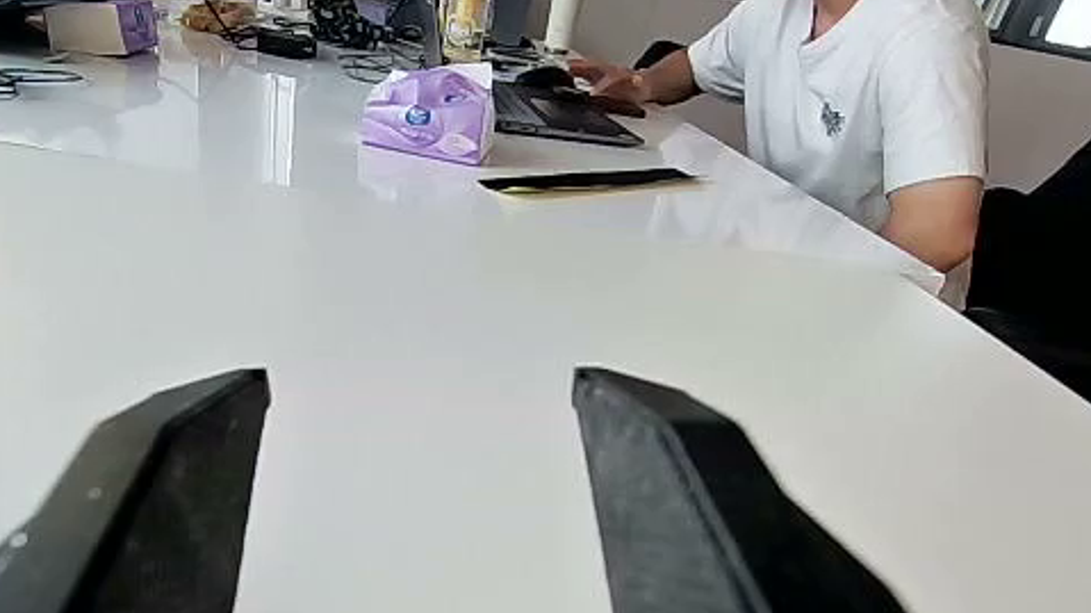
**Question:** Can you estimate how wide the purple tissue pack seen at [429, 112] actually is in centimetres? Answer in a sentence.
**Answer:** Width-wise, the purple tissue pack seen at [429, 112] comes in at 7.9 cm.

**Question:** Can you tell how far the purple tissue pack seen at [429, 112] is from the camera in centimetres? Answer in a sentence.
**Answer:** The camera is separated from the purple tissue pack seen at [429, 112] by 62.0 cm.

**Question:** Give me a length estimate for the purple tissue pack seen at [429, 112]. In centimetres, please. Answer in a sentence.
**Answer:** The estimated length of the purple tissue pack seen at [429, 112] is 12.0 cm.

